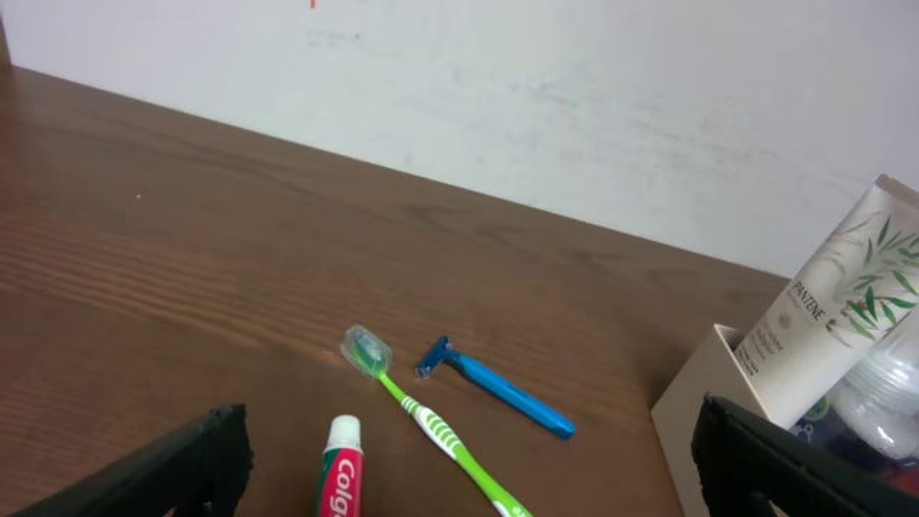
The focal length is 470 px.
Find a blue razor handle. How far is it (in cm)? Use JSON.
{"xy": [521, 401], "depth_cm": 31.9}
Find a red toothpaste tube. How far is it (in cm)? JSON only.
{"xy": [342, 454], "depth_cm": 24.0}
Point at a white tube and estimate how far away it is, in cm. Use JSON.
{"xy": [850, 295], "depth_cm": 24.0}
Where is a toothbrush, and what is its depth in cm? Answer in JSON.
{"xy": [365, 351], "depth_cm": 31.5}
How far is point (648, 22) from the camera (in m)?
0.506
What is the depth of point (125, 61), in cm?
55.8
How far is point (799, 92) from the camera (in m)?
0.535
